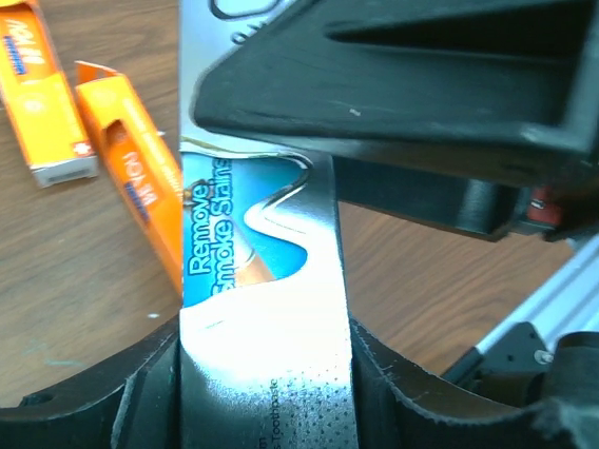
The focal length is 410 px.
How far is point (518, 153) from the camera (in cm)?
6.5
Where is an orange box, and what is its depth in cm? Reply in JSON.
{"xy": [35, 92], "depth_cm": 25.8}
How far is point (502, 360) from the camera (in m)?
0.376
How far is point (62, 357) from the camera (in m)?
0.252
